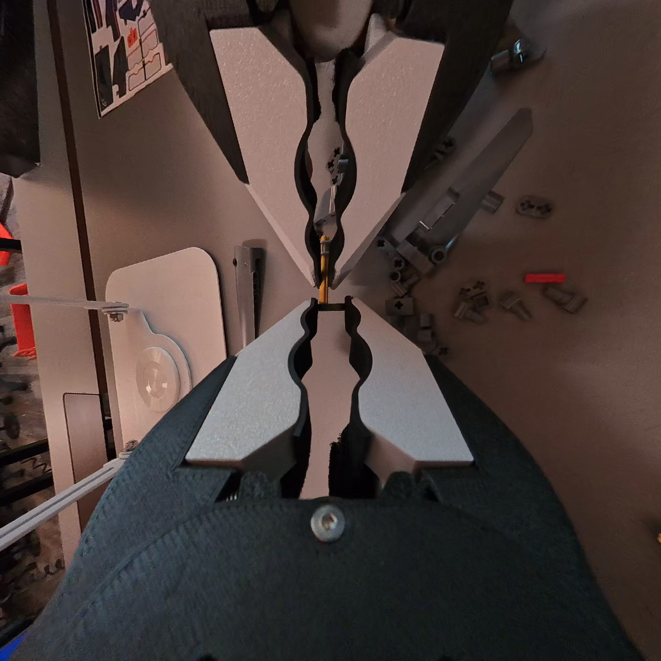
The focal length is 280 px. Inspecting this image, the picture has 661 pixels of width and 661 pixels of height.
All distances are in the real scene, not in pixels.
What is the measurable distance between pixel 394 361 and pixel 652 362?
0.406ft

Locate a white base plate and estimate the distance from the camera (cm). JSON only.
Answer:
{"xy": [168, 322], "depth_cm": 25.9}

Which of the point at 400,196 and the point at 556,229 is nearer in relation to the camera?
the point at 400,196

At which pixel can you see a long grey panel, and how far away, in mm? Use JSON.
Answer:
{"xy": [464, 200], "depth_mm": 147}

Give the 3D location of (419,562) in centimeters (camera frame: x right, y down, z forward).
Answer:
(1.4, 3.7, 4.5)

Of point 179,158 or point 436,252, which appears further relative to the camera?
point 179,158

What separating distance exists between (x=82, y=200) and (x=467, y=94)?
0.40 m

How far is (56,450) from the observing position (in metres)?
0.39

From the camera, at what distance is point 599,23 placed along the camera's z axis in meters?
0.12

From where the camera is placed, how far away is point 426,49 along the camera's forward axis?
0.247 ft

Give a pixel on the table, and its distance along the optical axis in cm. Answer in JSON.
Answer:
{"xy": [572, 429], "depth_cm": 13.6}

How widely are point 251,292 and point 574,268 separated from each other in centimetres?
18.9

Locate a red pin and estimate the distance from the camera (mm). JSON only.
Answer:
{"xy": [545, 278], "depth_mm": 132}

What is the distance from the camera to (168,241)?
0.836ft

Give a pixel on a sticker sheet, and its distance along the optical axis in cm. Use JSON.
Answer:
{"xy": [125, 53], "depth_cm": 26.2}

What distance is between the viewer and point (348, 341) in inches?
7.26

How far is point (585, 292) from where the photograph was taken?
0.426 feet

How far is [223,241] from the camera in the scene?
226 millimetres

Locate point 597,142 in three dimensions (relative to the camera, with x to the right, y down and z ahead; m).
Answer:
(0.120, -0.084, 0.124)

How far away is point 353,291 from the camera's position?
0.591ft

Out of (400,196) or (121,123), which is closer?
(400,196)

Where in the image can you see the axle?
(323, 272)

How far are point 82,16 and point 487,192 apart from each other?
0.45 meters
